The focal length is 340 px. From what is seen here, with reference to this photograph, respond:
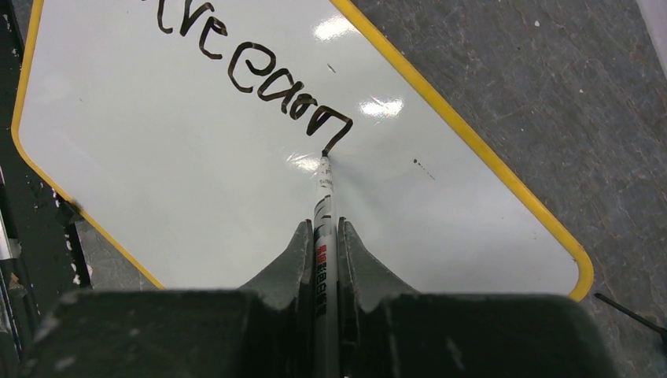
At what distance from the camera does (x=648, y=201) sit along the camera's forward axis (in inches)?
16.20

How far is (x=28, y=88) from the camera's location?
0.26 meters

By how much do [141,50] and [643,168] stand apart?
1.789 ft

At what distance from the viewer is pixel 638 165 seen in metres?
0.41

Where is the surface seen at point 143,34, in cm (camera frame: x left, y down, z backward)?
(11.3, -9.4, -20.2)

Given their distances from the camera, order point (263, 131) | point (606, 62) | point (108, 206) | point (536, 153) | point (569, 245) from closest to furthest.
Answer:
point (569, 245), point (263, 131), point (108, 206), point (536, 153), point (606, 62)

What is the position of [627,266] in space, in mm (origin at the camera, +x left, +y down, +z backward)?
(-349, 90, -398)

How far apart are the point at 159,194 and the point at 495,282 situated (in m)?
0.23

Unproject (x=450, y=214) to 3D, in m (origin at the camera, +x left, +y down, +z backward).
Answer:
(-0.062, 0.013, -0.179)

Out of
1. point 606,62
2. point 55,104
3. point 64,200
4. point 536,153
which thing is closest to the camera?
point 55,104

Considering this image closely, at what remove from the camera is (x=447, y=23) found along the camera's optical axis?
0.40 m

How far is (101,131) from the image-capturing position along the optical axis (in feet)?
0.82

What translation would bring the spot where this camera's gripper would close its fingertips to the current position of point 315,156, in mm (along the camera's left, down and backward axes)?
(8, -36, -43)

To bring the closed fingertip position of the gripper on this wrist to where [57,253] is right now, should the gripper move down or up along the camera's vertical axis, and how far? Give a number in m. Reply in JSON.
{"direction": "down", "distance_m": 0.042}

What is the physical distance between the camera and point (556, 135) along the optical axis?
401 millimetres

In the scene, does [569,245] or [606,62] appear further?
[606,62]

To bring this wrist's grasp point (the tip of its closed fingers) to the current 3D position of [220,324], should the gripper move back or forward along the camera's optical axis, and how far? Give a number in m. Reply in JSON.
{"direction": "back", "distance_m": 0.117}

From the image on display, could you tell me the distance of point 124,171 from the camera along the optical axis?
25.8 centimetres

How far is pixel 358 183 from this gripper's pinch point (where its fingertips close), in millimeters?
48

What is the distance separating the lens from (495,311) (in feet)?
0.11

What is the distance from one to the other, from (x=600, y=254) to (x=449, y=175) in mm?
350

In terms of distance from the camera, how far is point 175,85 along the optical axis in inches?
8.20

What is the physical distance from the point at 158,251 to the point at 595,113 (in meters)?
0.51

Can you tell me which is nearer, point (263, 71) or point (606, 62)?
point (263, 71)

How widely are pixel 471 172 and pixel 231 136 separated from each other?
5.45 inches

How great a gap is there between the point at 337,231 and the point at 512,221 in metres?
0.10

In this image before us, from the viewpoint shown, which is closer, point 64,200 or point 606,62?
point 64,200
